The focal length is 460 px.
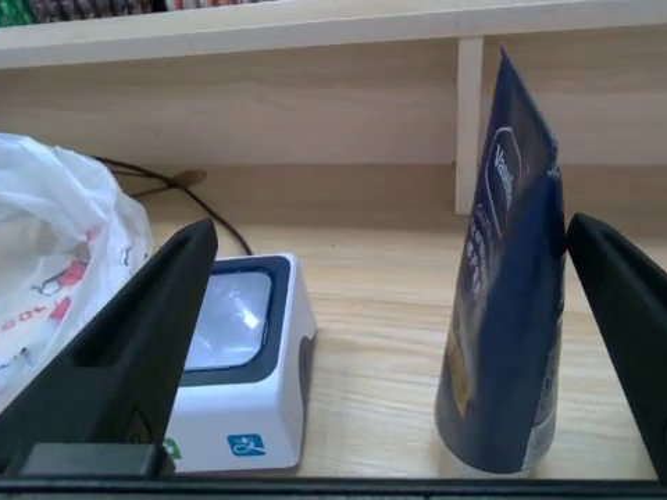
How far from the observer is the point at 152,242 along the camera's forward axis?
1.389 feet

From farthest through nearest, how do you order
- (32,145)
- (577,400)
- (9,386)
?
(32,145), (9,386), (577,400)

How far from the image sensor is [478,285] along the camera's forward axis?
0.156 m

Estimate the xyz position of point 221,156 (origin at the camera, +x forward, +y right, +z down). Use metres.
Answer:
(0.579, -0.139, -0.118)

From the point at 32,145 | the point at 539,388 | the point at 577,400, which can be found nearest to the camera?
the point at 539,388

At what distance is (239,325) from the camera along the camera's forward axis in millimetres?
259

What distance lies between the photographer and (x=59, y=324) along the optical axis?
12.72 inches

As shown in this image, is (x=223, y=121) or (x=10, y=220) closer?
(x=10, y=220)

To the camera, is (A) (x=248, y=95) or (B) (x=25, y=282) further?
(A) (x=248, y=95)

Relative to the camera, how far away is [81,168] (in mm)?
431

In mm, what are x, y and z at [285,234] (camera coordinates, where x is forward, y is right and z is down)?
(442, -45, -15)

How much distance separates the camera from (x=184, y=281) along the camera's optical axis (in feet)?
0.326

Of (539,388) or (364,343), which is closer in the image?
(539,388)

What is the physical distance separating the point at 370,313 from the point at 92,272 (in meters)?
0.217

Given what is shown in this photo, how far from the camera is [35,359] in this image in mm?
302

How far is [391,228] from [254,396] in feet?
0.771

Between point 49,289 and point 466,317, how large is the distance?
39.7 cm

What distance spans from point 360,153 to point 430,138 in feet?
0.273

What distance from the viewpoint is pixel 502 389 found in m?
0.163

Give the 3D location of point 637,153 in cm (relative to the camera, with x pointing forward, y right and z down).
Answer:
(42.4, 29.8, -9.5)

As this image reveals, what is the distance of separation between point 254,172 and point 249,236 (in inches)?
5.28

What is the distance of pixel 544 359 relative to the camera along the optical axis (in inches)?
5.86

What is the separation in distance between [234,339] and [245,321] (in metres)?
0.013
